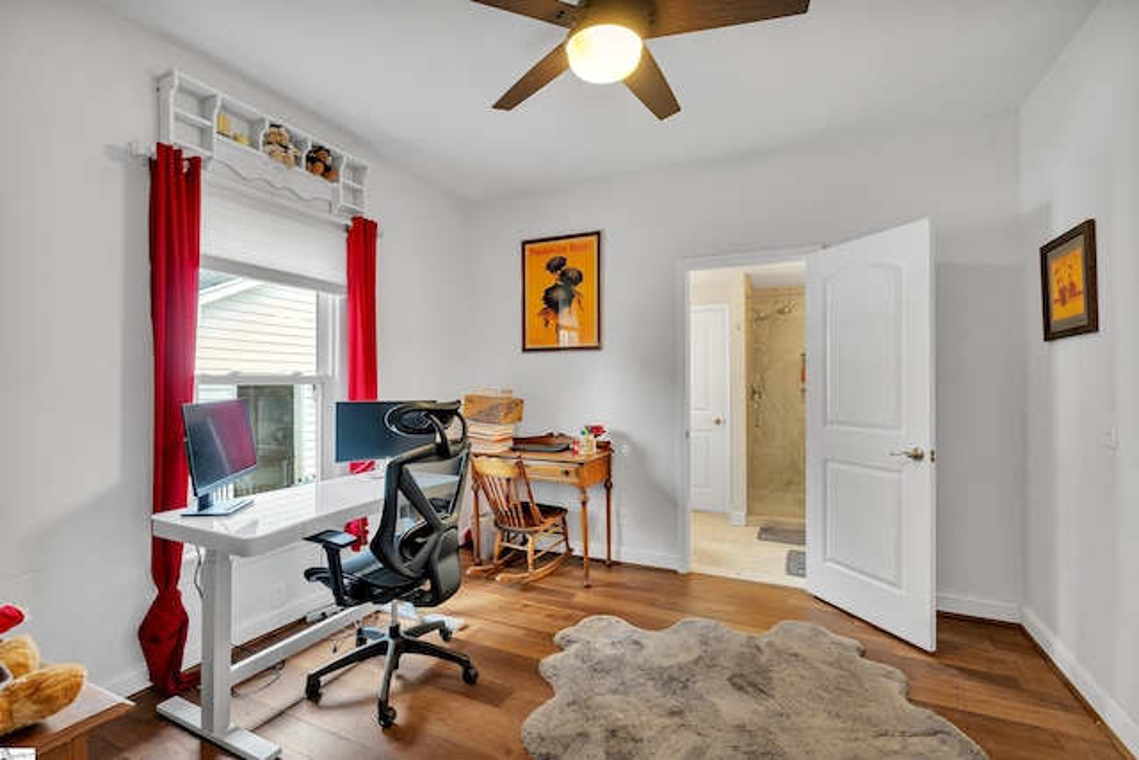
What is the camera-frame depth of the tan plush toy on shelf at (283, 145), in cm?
263.9
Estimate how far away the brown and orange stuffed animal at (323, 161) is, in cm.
289.6
